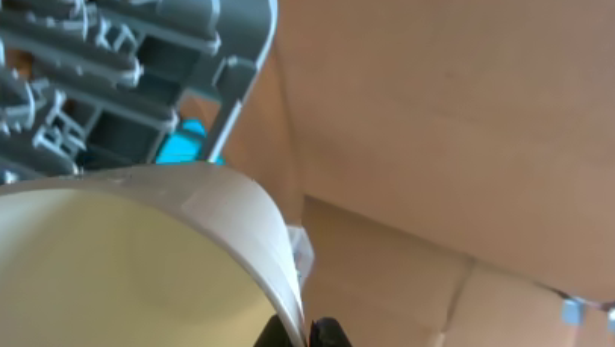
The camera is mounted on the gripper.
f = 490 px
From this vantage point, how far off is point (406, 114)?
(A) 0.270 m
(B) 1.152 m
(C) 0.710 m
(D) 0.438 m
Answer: (C) 0.710 m
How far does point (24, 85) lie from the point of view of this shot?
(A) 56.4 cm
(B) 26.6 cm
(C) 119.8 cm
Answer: (B) 26.6 cm
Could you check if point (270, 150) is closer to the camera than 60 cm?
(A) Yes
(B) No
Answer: (B) No
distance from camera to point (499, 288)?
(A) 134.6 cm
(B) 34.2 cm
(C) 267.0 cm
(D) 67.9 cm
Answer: (A) 134.6 cm
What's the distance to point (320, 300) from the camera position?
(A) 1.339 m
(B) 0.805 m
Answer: (A) 1.339 m
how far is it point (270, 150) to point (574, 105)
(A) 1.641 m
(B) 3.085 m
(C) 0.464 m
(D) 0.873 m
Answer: (C) 0.464 m
